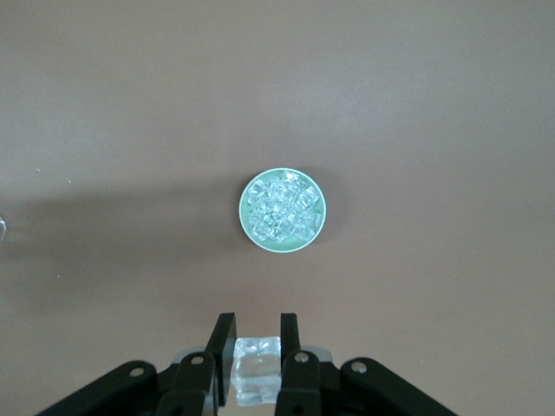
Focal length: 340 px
From the camera, how far is the pale green bowl at x=283, y=210 in centimetres? Answer: 53.6 cm.
Straight-line distance, the spot at x=48, y=245 to the pale green bowl at x=283, y=210 in centimetres? Answer: 43.0 cm.
What's the camera depth reading for the spot at x=122, y=35 in centimetres? Answer: 52.0 cm.
Which is closest to the camera between the spot at x=432, y=351 and the spot at x=260, y=236? Answer: The spot at x=260, y=236.
Need depth of the spot at x=48, y=245 from the camera. Give it in centimetres. Answer: 59.8 cm.
Give me the depth of the spot at x=125, y=275. Give it in centimetres. Answer: 60.6 cm.
Find the distance between the spot at x=57, y=241 and the camera. Give it in centimetres. Answer: 59.6 cm.
please estimate depth for the spot at x=254, y=256
Give it in centimetres. Answer: 59.2 cm.
